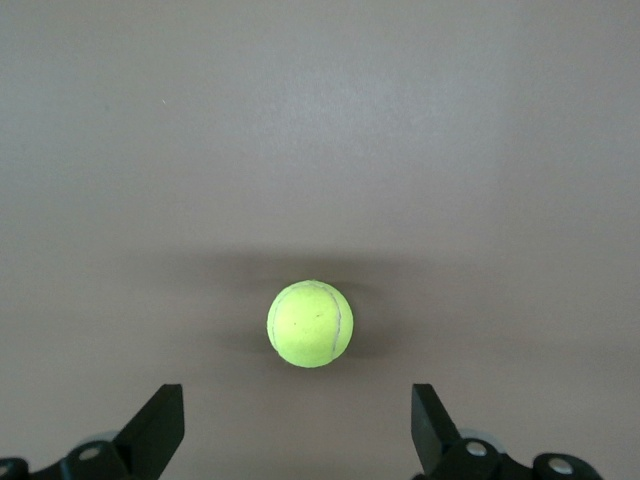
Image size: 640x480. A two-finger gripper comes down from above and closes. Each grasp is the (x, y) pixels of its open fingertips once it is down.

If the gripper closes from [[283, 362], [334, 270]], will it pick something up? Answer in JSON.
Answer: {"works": true}

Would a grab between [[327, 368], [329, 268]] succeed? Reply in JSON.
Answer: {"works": true}

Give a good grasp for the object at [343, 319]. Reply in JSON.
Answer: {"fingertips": [[256, 311], [365, 327]]}

